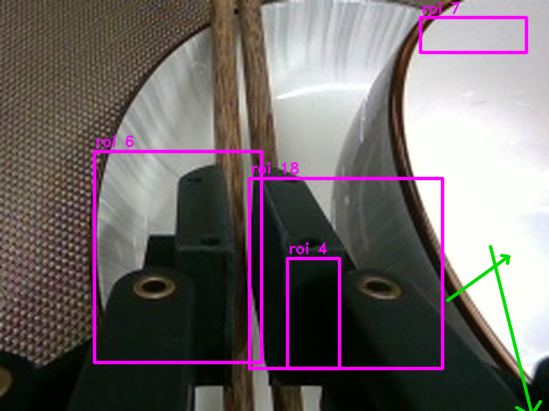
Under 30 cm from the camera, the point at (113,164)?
yes
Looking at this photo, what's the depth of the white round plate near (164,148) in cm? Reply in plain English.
About 13.8 cm.
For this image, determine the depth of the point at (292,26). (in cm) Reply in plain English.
Estimated at 16.8 cm.
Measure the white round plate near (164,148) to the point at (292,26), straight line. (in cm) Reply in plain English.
The distance is about 6.5 cm.
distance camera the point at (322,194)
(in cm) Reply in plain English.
16.4 cm, roughly.
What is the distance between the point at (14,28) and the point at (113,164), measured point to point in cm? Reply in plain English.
roughly 8.8 cm
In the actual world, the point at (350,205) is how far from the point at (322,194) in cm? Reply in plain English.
6.9 cm
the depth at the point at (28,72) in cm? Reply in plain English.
Close to 15.7 cm.
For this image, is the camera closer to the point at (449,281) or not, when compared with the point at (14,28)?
yes
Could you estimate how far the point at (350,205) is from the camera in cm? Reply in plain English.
It's 9.5 cm away.
